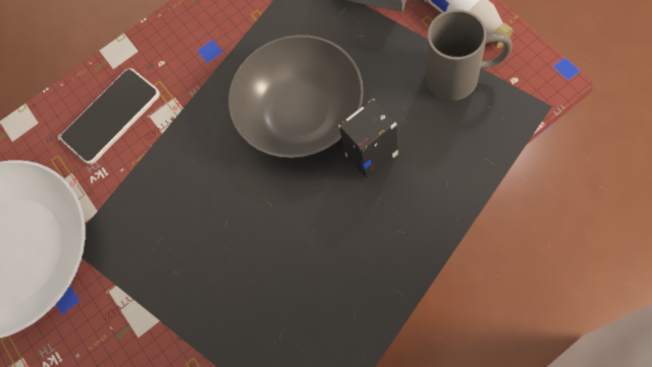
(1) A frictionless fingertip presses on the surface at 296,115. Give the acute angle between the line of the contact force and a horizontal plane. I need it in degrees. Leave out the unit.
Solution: 90
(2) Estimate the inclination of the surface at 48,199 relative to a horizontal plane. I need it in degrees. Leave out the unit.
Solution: 24
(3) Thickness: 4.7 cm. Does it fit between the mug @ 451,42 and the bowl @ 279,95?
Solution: Yes.
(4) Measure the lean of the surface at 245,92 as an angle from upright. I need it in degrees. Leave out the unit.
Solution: 36
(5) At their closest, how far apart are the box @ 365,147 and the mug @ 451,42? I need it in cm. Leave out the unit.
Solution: 9.2
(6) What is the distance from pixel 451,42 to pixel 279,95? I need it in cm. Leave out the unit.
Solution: 24.1
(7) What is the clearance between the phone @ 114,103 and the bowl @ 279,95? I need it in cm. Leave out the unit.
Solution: 12.6
